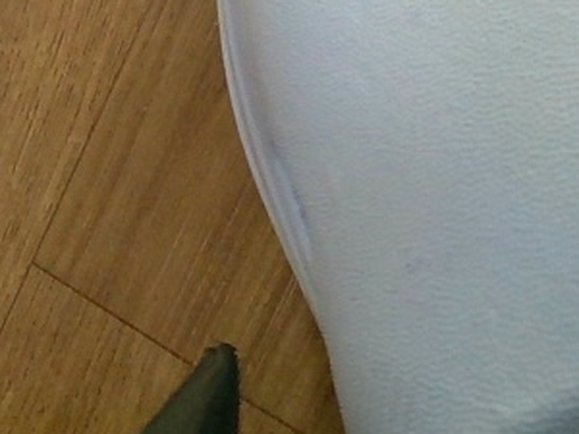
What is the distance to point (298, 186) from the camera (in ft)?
0.32

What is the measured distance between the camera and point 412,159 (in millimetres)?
77

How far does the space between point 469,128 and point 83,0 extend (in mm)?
112

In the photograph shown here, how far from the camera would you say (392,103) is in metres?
0.08

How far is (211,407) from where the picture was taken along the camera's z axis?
0.273 ft

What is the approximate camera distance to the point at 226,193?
142 mm

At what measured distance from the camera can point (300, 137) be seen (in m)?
0.09

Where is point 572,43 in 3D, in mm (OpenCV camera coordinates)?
(26, -16, 70)

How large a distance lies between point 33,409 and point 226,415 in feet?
0.27

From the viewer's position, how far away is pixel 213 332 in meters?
0.14

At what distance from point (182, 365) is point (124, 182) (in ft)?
0.12

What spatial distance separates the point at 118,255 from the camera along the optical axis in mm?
150

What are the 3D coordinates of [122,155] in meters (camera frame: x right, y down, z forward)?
(-0.033, -0.012, 0.152)

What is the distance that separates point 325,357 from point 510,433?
2.60 inches

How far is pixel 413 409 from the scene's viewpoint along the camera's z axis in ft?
0.24

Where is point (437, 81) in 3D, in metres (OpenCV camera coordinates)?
(0.015, -0.013, 0.077)

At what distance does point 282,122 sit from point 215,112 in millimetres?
48

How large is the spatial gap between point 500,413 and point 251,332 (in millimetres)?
74

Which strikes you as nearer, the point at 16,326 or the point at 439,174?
the point at 439,174

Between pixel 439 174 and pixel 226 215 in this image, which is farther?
pixel 226 215

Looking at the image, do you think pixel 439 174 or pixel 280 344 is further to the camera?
pixel 280 344
